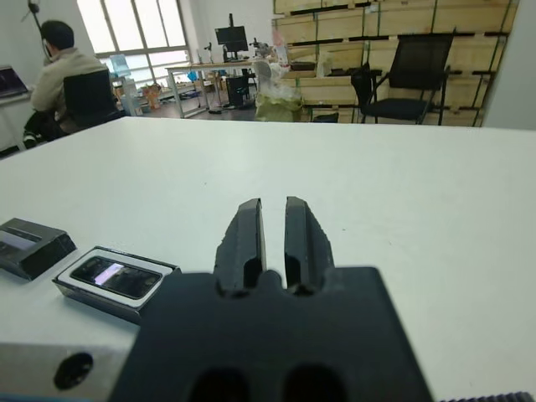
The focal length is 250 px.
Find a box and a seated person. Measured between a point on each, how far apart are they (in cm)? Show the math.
Box: at (75, 290), depth ≈ 20.7 cm
Seated person: at (62, 70), depth ≈ 164.9 cm
Gap across the image ≈ 166.3 cm
Depth gap = 164.9 - 20.7 = 144.2 cm
Straight-line distance = √(gap across the image² + depth gap²) = √(166.3² + 144.2²) = 220.1 cm
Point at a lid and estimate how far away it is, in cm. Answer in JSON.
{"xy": [33, 245], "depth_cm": 25.6}
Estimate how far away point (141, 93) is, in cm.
371.1
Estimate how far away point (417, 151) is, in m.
0.454
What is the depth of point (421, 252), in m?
0.237
